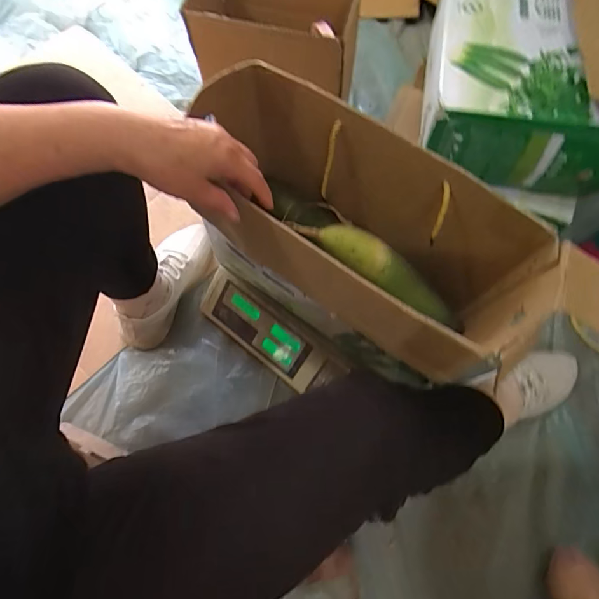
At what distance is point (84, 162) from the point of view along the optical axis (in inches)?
11.72

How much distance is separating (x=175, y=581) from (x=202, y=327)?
1.436 feet

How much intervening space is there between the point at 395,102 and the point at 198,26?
469 millimetres

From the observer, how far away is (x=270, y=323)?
0.656m

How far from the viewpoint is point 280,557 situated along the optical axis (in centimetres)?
32.2

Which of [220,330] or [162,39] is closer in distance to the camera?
[220,330]

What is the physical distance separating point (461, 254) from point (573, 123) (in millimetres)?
228

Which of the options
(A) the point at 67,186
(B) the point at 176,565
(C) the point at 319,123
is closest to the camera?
(B) the point at 176,565

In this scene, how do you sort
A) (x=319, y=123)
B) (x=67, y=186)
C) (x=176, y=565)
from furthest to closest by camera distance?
(x=67, y=186)
(x=319, y=123)
(x=176, y=565)

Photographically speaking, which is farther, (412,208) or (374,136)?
(412,208)

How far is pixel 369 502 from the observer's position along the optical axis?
1.071 ft

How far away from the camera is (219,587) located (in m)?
0.313

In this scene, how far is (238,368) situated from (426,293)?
0.338 m

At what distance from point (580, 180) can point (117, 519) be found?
2.244 ft

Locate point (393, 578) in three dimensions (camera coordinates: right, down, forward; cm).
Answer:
(13.5, 39.7, 58.1)

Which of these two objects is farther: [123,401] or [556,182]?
[123,401]

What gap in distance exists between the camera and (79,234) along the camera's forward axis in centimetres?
57.3

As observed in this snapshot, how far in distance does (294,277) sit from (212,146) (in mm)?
165

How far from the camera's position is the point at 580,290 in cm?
36.2

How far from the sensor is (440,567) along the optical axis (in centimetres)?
57.9

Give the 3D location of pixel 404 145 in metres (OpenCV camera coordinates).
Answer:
(0.105, -0.155, 0.411)

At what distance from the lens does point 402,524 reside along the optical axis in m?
0.599

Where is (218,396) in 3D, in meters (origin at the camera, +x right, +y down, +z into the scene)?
(-0.133, 0.159, 0.670)
